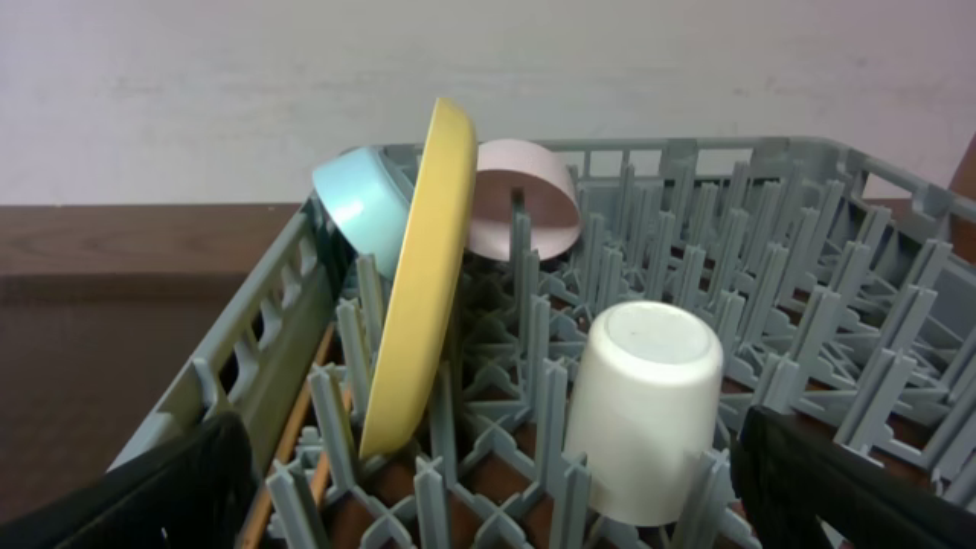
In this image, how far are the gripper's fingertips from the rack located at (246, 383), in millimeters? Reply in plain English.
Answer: Right now, the rack located at (246, 383) is 205 millimeters from the gripper tips.
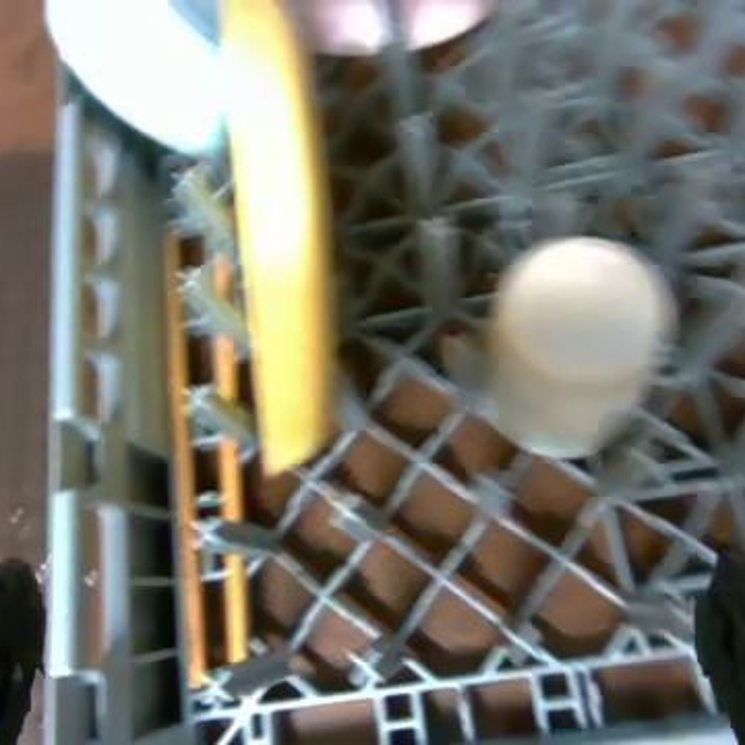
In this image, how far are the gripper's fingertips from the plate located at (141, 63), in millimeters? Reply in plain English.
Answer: Right now, the plate located at (141, 63) is 286 millimeters from the gripper tips.
